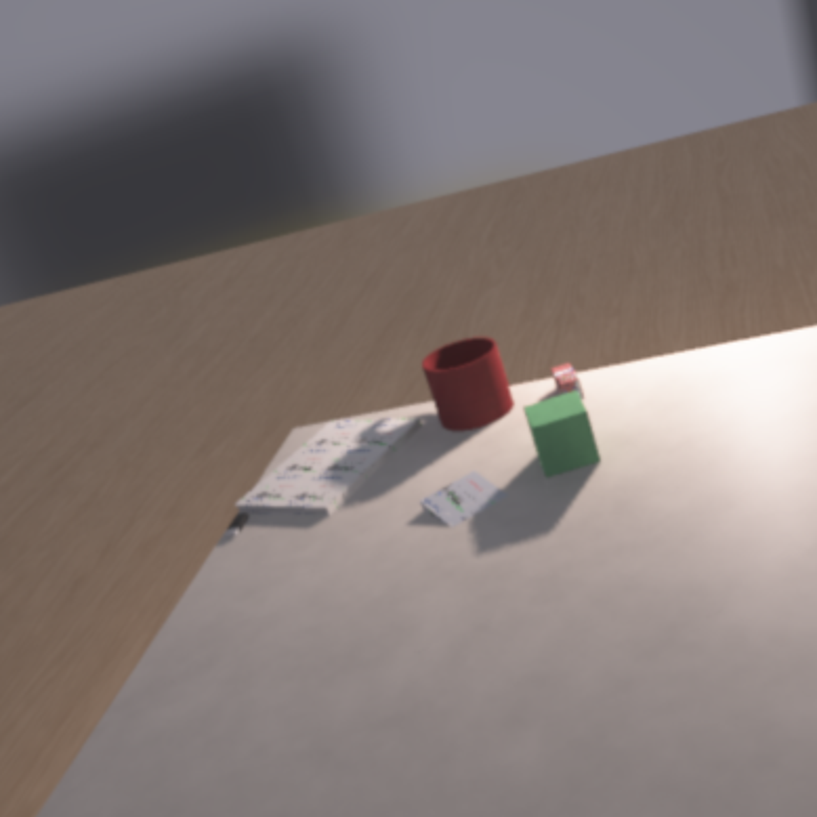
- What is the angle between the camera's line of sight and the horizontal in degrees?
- 22°.
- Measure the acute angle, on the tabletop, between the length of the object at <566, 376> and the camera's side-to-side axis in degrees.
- 85°.
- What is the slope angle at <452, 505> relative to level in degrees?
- 11°.
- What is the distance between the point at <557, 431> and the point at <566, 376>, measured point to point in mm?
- 179 millimeters.
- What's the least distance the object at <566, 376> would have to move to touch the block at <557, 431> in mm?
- 101 millimeters.
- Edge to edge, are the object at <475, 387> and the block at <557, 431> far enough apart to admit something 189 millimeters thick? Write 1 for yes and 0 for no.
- 0
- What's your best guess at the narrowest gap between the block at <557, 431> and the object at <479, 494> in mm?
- 42 millimeters.
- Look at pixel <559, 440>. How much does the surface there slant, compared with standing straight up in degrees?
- 0°.
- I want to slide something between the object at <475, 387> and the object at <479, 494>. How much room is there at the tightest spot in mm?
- 125 millimeters.
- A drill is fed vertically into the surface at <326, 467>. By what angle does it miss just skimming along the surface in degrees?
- 90°.
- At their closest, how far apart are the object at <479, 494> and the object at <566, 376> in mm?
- 164 millimeters.
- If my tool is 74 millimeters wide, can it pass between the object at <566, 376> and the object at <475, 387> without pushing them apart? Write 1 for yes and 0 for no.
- 0
